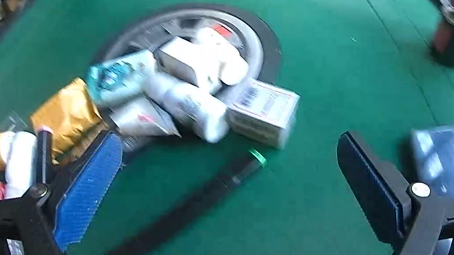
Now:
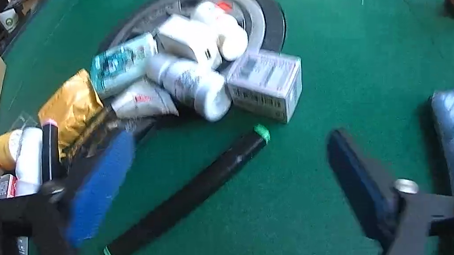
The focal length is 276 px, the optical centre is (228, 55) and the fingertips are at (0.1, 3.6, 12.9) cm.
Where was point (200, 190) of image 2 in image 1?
[197, 207]
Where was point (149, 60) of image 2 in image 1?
[149, 78]
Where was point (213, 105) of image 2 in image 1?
[213, 129]
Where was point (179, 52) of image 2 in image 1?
[181, 74]
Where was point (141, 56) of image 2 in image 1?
[141, 73]
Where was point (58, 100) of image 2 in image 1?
[54, 107]
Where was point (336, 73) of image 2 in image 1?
[328, 105]
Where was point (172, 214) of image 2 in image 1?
[169, 228]
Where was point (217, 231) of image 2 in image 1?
[213, 246]
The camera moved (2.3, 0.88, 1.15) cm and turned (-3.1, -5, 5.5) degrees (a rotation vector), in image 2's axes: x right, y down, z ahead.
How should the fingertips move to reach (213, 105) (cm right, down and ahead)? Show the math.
Same point in image 1: (213, 129)
Lens distortion: small
With the camera's turn undone = (213, 129) rotated by (3.1, 5, -5.5) degrees = (243, 113)
Shift in x = 243 - 213 = 30 px
Pixels from centre = 243 - 228 = 15 px
Depth = (focal length × move right - pixels from centre × move ahead) / shift = (276 × 2.3 - 15 × 1.15) / 30 = (634.8 - 17.25) / 30 = 617.55 / 30 = 20.6 cm
Right of the camera = (x - centre x) × depth / focal length = (213 - 228) × 20.6 / 276 = -1.1 cm
Down from the camera = (y - centre y) × depth / focal length = (105 - 55) × 20.6 / 276 = 3.7 cm
From the fingertips = (right, down, depth) - fingertips = (-1.1, 3.7, 20.6) - (0.1, 3.6, 12.9) = (-1.2, 0.1, 7.7) cm
Is that point where the fingertips would close? no
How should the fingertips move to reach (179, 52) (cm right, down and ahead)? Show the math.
Same point in image 1: (181, 74)
Lens distortion: small
With the camera's turn undone = (181, 74) rotated by (3.1, 5, -5.5) degrees = (207, 62)
Shift in x = 207 - 179 = 28 px
Pixels from centre = 207 - 228 = -21 px
Depth = (focal length × move right - pixels from centre × move ahead) / shift = (276 × 2.3 - (-21) × 1.15) / 28 = (634.8 - (-24.15)) / 28 = 658.95 / 28 = 23.5 cm
Right of the camera = (x - centre x) × depth / focal length = (179 - 228) × 23.5 / 276 = -4.2 cm
Down from the camera = (y - centre y) × depth / focal length = (52 - 55) × 23.5 / 276 = -0.3 cm
From the fingertips = (right, down, depth) - fingertips = (-4.2, -0.3, 23.5) - (0.1, 3.6, 12.9) = (-4.3, -3.9, 10.6) cm
Is that point where the fingertips would close? no
